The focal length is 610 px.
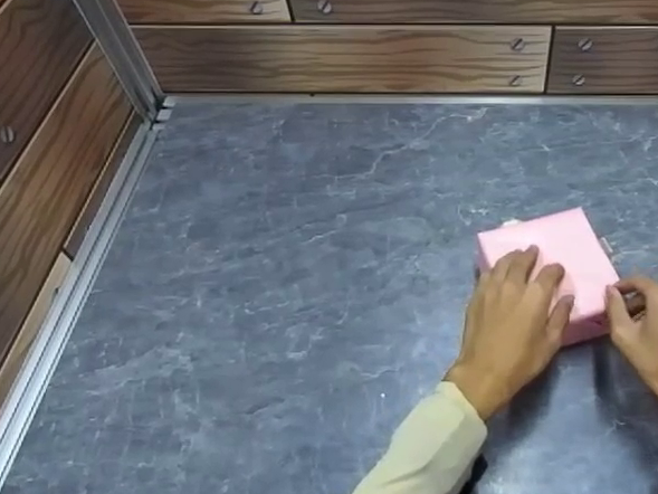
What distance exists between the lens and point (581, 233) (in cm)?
61.0

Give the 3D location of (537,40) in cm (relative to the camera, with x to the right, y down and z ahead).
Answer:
(28.0, -28.2, 77.2)

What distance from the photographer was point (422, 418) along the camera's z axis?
1.553 feet

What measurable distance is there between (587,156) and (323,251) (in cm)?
36.3

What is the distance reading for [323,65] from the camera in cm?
87.7

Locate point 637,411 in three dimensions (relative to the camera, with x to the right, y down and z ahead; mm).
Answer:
(300, 163, 571)

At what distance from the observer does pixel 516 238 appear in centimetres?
62.6

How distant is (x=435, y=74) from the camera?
857 mm

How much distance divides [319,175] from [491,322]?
0.363 m

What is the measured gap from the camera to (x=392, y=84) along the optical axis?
89.3 cm

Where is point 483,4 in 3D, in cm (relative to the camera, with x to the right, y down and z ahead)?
(19.7, -31.5, 74.4)

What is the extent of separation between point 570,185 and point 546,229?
138mm

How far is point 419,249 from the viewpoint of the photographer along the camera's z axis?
71.8cm

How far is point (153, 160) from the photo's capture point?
0.882 m

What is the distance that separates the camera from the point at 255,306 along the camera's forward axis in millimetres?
720
